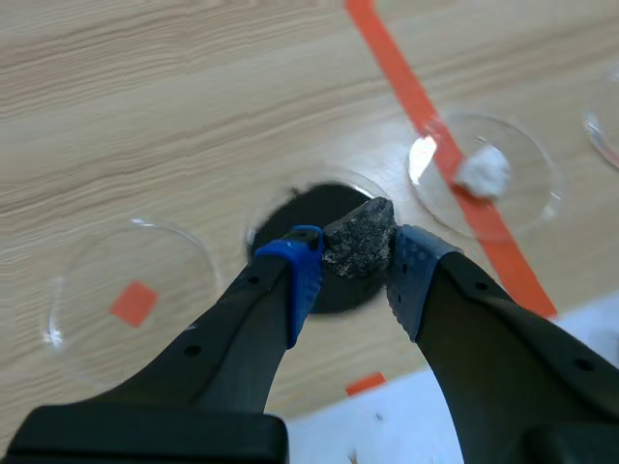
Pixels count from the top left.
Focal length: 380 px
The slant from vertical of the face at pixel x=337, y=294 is 70 deg.
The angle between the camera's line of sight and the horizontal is 67 deg.
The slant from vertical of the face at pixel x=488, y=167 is 83 deg.
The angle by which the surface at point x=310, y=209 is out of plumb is 86 deg.
